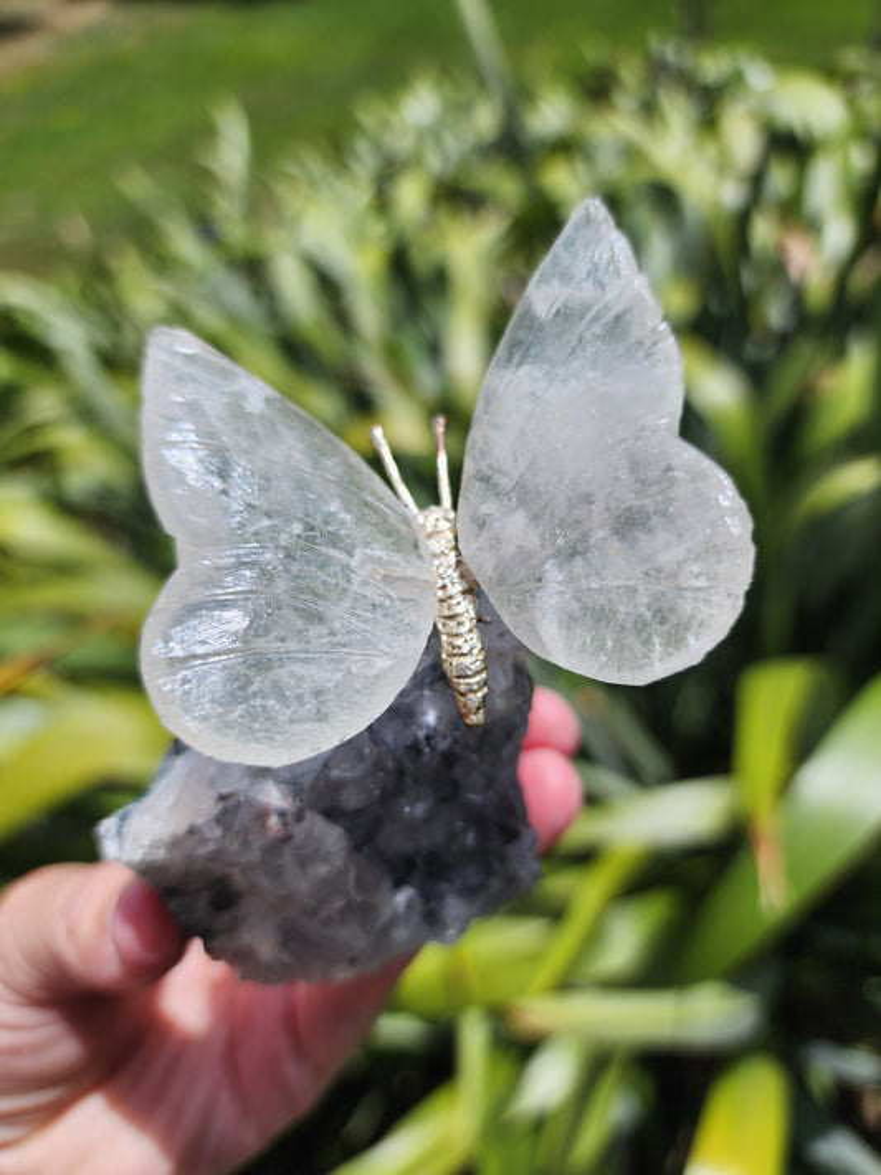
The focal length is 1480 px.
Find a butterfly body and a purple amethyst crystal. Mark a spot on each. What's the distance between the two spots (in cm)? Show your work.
Butterfly body: pixel (447, 582), depth: about 25.3 cm
Purple amethyst crystal: pixel (346, 835), depth: about 25.6 cm
Gap across the image: about 4.7 cm
Depth gap = 25.6 - 25.3 = 0.3 cm
Distance = sqrt(gap across the image^2 + depth gap^2) = sqrt(4.7^2 + 0.3^2) = 4.7 cm
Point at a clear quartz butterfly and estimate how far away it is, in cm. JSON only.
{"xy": [361, 557], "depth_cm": 24.9}
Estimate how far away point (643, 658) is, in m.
0.247
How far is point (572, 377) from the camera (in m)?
0.246
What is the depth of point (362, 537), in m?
0.250
